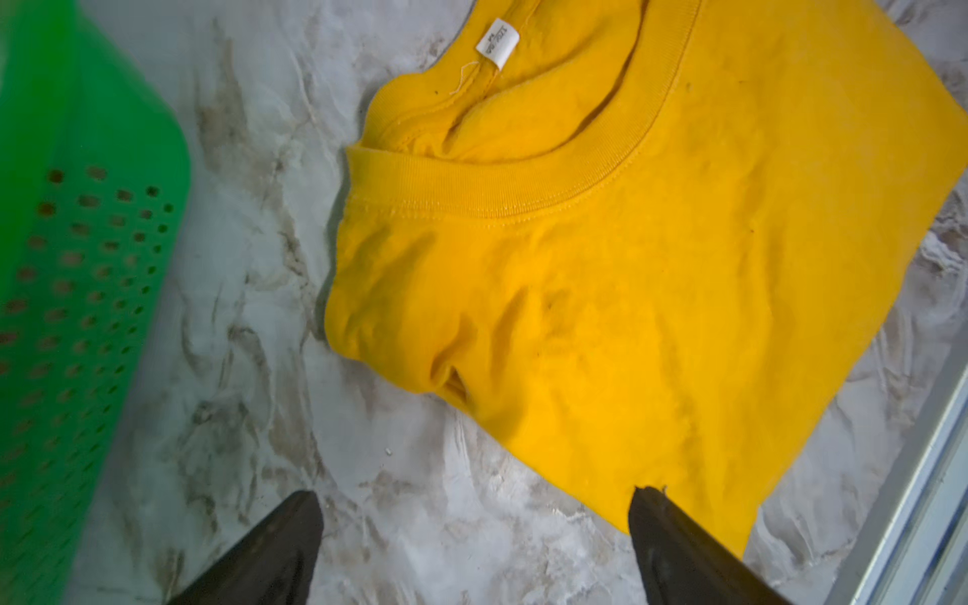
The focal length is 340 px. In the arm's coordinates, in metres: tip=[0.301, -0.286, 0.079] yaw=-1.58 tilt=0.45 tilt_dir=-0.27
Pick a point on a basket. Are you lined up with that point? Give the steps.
Basket: pixel (92, 143)
Going straight down, the gripper lands at: (462, 421)
Offset right in the picture ≈ -0.099 m
Offset up in the picture ≈ 0.091 m
Picture right, in the arm's axes = (cos(yaw), sin(yaw)) = (cos(-1.58), sin(-1.58)) = (-0.009, -1.000)
Picture up, in the arm's axes = (-sin(yaw), cos(yaw)) = (1.000, -0.009)
Move = offset right * picture right + offset up * picture up = -0.099 * (-0.009, -1.000) + 0.091 * (1.000, -0.009) = (0.092, 0.098) m
Target = tip + move = (0.301, -0.286) + (0.092, 0.098) = (0.393, -0.188) m
Length of the move = sqrt(0.092^2 + 0.098^2) = 0.134 m
Lined up (within 0.02 m)? 0.134 >= 0.02, so no
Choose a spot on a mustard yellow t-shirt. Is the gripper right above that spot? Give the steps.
Mustard yellow t-shirt: pixel (637, 219)
Going straight down, the gripper lands at: (462, 421)
Offset right in the picture ≈ 0.080 m
Offset up in the picture ≈ 0.087 m
Picture right, in the arm's axes = (cos(yaw), sin(yaw)) = (cos(-1.58), sin(-1.58)) = (-0.009, -1.000)
Picture up, in the arm's axes = (-sin(yaw), cos(yaw)) = (1.000, -0.009)
Move = offset right * picture right + offset up * picture up = 0.080 * (-0.009, -1.000) + 0.087 * (1.000, -0.009) = (0.086, -0.081) m
Target = tip + move = (0.301, -0.286) + (0.086, -0.081) = (0.387, -0.367) m
Length of the move = sqrt(0.086^2 + (-0.081)^2) = 0.118 m
Lined up (within 0.02 m)? 0.118 >= 0.02, so no
